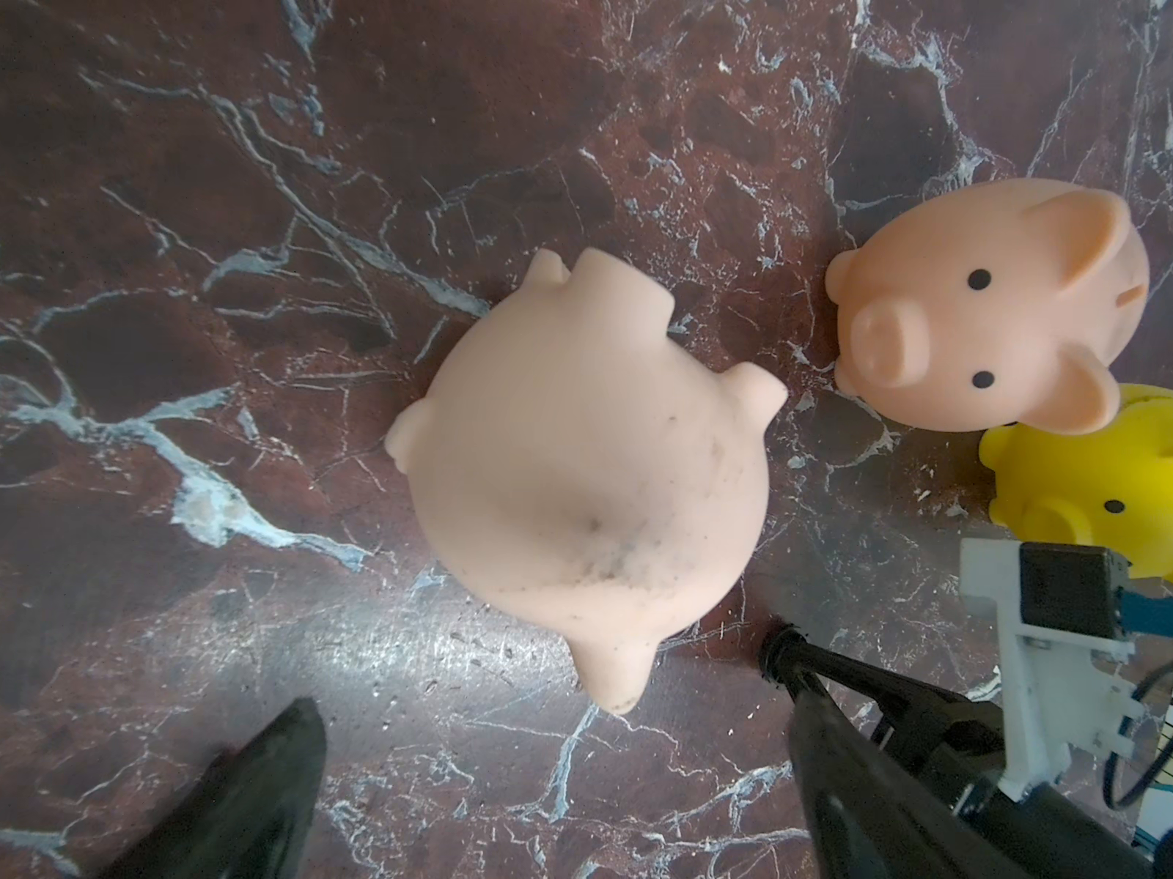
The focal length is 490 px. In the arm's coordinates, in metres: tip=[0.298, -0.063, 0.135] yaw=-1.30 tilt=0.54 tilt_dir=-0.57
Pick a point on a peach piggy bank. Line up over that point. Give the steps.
Peach piggy bank: pixel (981, 304)
Where the gripper would land: (486, 614)
Offset right in the image ≈ 0.194 m
Offset up in the image ≈ 0.086 m
Image right, in the arm's axes = (cos(yaw), sin(yaw)) = (cos(-1.30), sin(-1.30)) = (0.267, -0.964)
Image up, in the arm's axes = (-sin(yaw), cos(yaw)) = (0.964, 0.267)
Move = offset right × image right + offset up × image up = 0.194 × (0.267, -0.964) + 0.086 × (0.964, 0.267) = (0.135, -0.164) m
Goal = tip + move = (0.298, -0.063) + (0.135, -0.164) = (0.433, -0.227) m
Length of the move = √(0.135² + (-0.164)²) = 0.212 m
Lined up before the move (within 0.02 m)? 0.212 ≥ 0.02, so no
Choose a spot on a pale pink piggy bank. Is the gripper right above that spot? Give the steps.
Pale pink piggy bank: pixel (583, 487)
Where the gripper would land: (486, 614)
Offset right in the image ≈ 0.018 m
Offset up in the image ≈ 0.035 m
Image right, in the arm's axes = (cos(yaw), sin(yaw)) = (cos(-1.30), sin(-1.30)) = (0.267, -0.964)
Image up, in the arm's axes = (-sin(yaw), cos(yaw)) = (0.964, 0.267)
Move = offset right × image right + offset up × image up = 0.018 × (0.267, -0.964) + 0.035 × (0.964, 0.267) = (0.039, -0.008) m
Goal = tip + move = (0.298, -0.063) + (0.039, -0.008) = (0.337, -0.071) m
Length of the move = √(0.039² + (-0.008)²) = 0.040 m
Lined up (within 0.02 m)? 0.040 ≥ 0.02, so no
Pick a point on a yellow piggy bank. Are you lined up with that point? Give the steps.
Yellow piggy bank: pixel (1132, 487)
Where the gripper would land: (486, 614)
Offset right in the image ≈ 0.355 m
Offset up in the image ≈ 0.004 m
Image right, in the arm's axes = (cos(yaw), sin(yaw)) = (cos(-1.30), sin(-1.30)) = (0.267, -0.964)
Image up, in the arm's axes = (-sin(yaw), cos(yaw)) = (0.964, 0.267)
Move = offset right × image right + offset up × image up = 0.355 × (0.267, -0.964) + 0.004 × (0.964, 0.267) = (0.099, -0.341) m
Goal = tip + move = (0.298, -0.063) + (0.099, -0.341) = (0.397, -0.404) m
Length of the move = √(0.099² + (-0.341)²) = 0.355 m
Lined up (within 0.02 m)? 0.355 ≥ 0.02, so no
